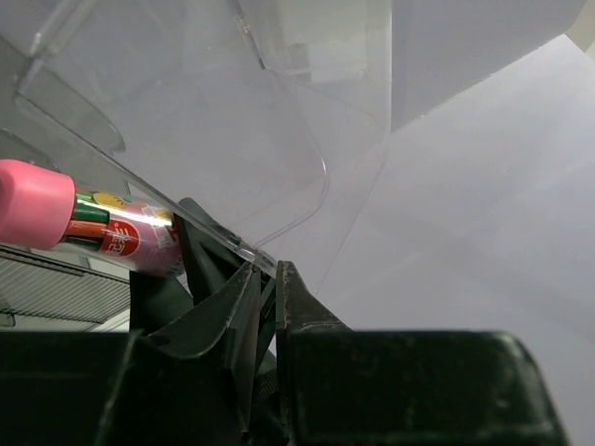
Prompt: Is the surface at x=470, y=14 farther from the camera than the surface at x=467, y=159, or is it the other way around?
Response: surface at x=467, y=159

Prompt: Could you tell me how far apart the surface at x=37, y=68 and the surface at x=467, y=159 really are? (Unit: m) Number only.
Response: 0.73

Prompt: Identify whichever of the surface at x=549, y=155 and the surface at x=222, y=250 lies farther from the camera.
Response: surface at x=549, y=155

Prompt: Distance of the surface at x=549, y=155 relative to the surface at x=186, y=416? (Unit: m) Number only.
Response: 0.87

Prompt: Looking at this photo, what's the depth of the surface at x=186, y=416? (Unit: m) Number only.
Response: 0.06

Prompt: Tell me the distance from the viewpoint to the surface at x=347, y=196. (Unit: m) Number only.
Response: 0.81

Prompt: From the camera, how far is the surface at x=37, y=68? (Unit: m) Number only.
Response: 0.30

